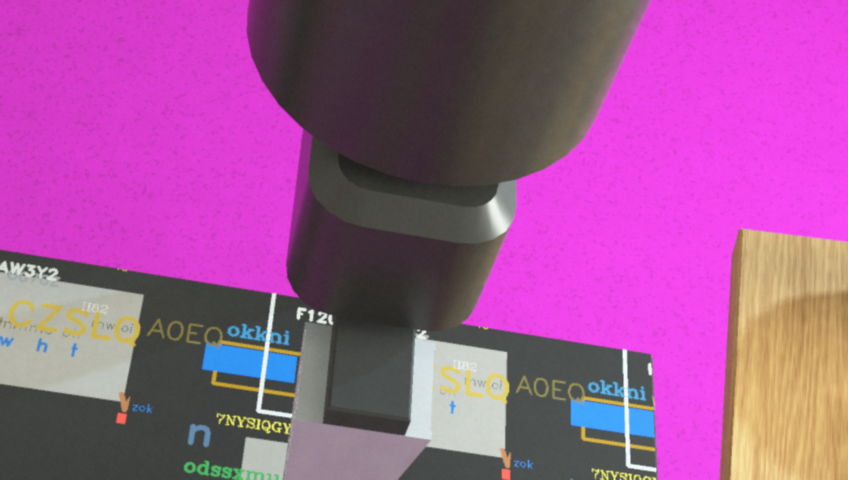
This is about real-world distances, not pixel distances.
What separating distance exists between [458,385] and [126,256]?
4.489 feet

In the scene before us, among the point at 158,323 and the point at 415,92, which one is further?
the point at 158,323

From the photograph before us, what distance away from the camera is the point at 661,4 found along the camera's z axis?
1895mm

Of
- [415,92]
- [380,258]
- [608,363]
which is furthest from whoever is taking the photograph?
[608,363]

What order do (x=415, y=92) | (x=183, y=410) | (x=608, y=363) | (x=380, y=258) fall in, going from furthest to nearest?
(x=608, y=363) > (x=183, y=410) > (x=380, y=258) > (x=415, y=92)

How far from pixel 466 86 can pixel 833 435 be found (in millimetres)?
551

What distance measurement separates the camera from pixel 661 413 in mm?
1548

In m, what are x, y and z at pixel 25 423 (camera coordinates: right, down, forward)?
(-0.091, 0.042, 0.327)

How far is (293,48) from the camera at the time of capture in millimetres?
226

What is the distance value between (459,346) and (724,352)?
1.273m

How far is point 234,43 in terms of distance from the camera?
1.868m

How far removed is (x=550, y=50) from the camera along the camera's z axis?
0.213 m

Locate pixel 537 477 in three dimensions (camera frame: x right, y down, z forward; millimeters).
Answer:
(28, 58, 348)

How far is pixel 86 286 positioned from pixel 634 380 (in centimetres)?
14.1

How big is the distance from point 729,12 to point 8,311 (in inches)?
65.09

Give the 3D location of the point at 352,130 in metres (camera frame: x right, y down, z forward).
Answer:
(-0.011, -0.018, 0.228)

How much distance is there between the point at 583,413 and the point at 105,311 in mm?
121

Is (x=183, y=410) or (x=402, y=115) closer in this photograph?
(x=402, y=115)

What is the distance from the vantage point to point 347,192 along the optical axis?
0.769ft

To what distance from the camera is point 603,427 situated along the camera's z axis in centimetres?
36.0

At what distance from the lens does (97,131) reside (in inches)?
70.35

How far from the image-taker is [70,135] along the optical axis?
1784mm

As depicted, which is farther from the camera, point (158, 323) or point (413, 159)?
point (158, 323)
